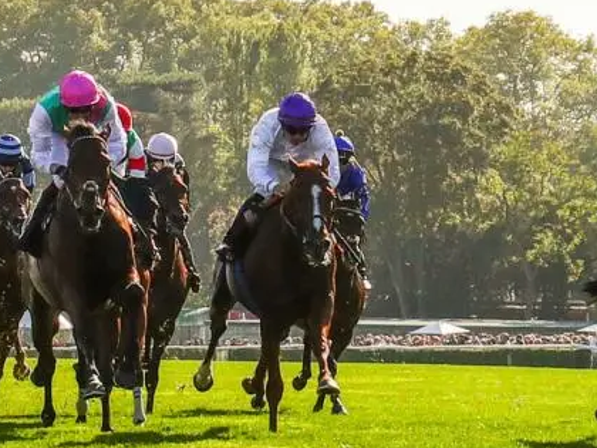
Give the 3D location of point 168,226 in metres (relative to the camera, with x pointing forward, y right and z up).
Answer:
(22.80, -1.30, -0.03)

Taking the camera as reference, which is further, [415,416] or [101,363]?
[415,416]

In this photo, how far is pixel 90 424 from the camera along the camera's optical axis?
20.6 m

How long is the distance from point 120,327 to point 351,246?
3.59 metres

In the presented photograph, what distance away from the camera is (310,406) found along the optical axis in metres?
25.2

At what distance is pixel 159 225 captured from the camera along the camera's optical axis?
878 inches

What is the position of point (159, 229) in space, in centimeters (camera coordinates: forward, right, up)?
(2239, -136, -6)

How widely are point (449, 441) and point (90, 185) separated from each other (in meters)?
3.66

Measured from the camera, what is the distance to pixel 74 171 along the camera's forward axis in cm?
1928

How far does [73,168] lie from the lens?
19.3 metres

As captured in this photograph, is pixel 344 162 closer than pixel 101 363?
No

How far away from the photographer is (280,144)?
2170 centimetres

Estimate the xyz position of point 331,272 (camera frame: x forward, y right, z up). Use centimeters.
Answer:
(2094, 30, -44)

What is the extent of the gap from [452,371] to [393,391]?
15705 millimetres

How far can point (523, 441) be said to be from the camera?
19022mm

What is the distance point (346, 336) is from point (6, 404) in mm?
4018

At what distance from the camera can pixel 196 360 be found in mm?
59039

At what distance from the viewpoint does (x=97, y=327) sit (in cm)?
1975

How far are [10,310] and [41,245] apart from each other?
3.20 meters

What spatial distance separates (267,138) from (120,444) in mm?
4575
